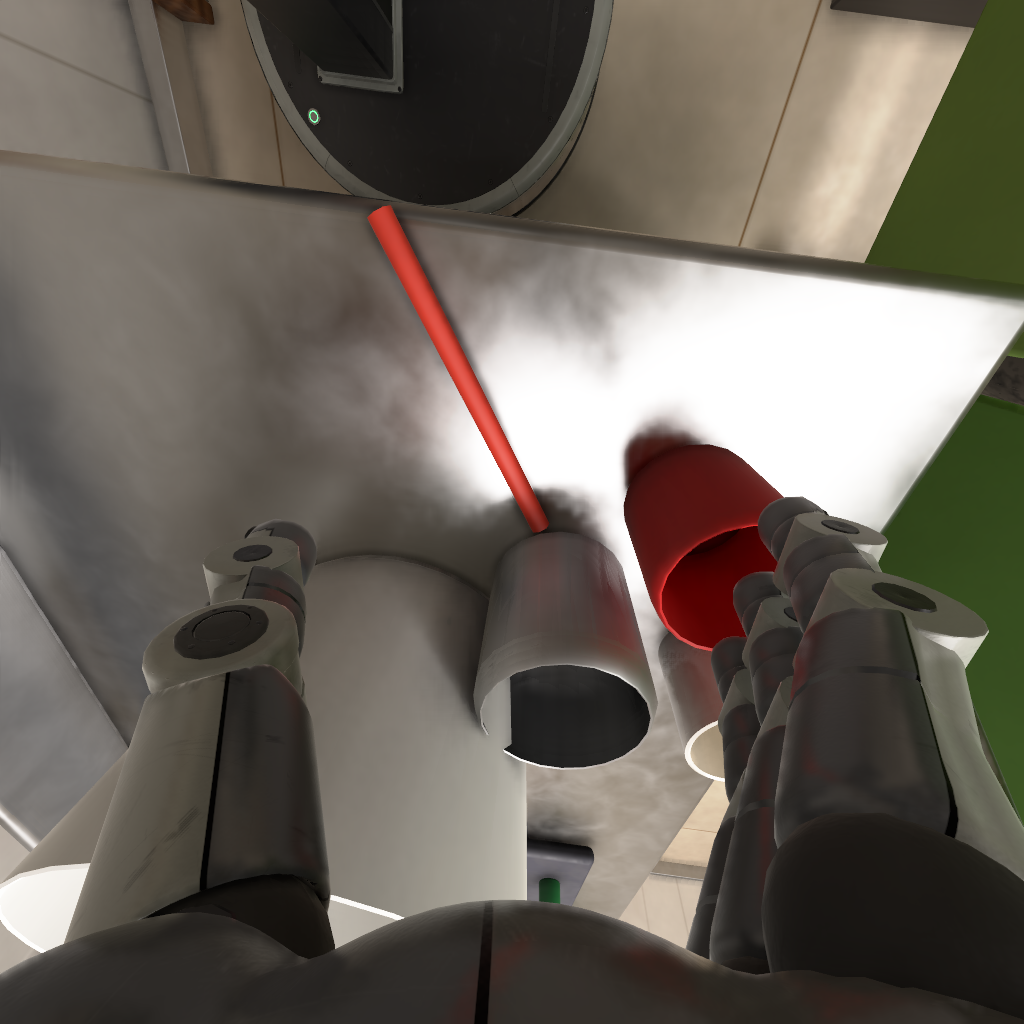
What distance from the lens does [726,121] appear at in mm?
872

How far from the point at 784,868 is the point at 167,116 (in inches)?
56.19

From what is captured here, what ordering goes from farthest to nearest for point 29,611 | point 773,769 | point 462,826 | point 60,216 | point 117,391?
point 29,611
point 117,391
point 60,216
point 462,826
point 773,769

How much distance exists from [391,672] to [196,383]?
25.4 centimetres

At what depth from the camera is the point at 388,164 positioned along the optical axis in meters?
0.741

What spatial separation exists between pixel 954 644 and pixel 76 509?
55.3 centimetres

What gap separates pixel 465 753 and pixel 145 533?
356 millimetres

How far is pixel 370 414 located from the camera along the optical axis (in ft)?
0.995

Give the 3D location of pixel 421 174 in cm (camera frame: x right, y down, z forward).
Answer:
(-16.5, -61.5, 74.5)

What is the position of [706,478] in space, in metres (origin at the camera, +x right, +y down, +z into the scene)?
(0.120, -0.021, 0.252)

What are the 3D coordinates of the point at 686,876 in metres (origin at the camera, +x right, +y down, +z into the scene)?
(1.079, 2.254, 2.530)

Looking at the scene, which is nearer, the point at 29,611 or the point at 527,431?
the point at 527,431

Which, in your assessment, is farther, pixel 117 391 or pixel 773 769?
pixel 117 391

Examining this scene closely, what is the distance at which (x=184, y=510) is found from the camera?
35.9cm

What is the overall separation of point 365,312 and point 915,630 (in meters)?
0.299

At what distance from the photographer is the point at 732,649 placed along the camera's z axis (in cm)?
15.9

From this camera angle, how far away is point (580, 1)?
2.057 feet

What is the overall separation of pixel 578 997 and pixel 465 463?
30.4 cm

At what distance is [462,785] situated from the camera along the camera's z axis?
23.2 centimetres

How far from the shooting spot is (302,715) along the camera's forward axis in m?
0.083

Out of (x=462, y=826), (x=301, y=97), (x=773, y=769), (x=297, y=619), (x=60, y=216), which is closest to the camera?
(x=773, y=769)

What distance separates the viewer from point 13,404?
31.9cm

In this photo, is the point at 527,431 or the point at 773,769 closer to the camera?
the point at 773,769
